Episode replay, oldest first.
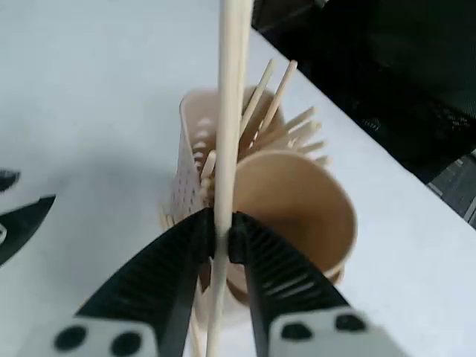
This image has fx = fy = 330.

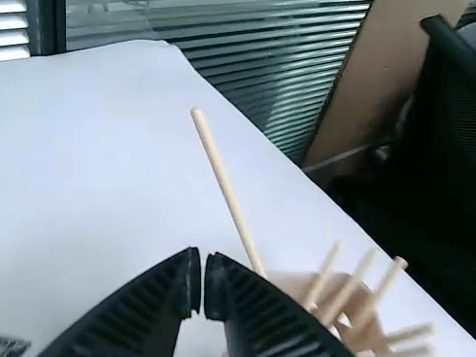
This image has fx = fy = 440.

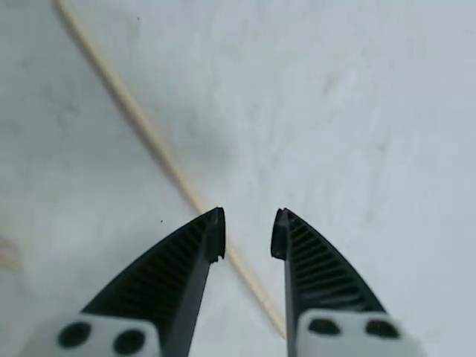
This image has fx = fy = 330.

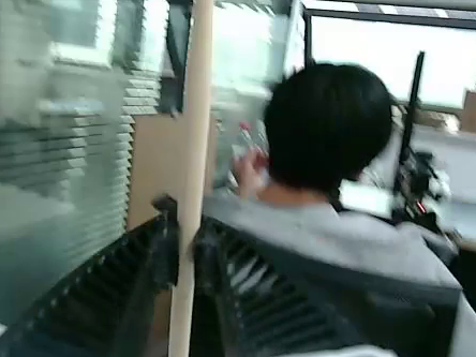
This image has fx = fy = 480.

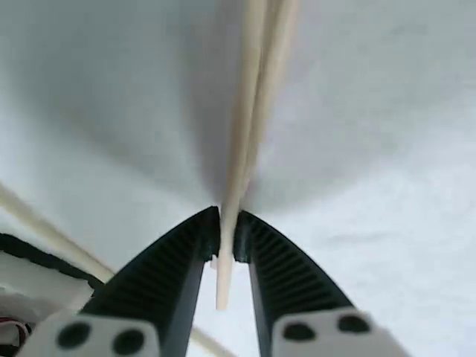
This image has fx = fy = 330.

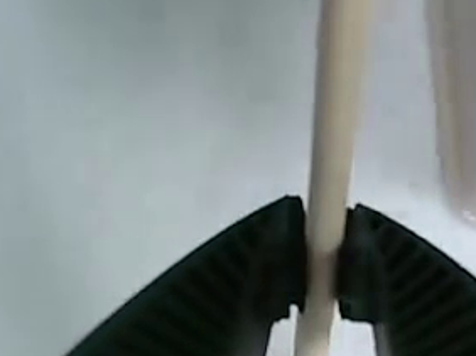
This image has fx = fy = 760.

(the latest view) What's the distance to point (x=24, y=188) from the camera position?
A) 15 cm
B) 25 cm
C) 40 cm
B
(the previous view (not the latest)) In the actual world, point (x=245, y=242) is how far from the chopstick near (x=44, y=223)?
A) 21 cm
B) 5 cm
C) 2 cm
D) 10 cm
D
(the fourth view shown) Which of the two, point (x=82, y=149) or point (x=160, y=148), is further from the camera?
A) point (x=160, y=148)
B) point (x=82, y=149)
A
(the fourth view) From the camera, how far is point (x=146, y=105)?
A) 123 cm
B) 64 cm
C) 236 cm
A
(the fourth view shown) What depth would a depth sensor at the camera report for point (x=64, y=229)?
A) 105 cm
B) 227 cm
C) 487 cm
A
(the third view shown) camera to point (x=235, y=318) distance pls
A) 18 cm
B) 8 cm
A
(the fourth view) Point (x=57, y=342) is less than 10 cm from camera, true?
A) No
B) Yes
B
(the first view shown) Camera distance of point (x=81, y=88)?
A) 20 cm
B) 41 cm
B
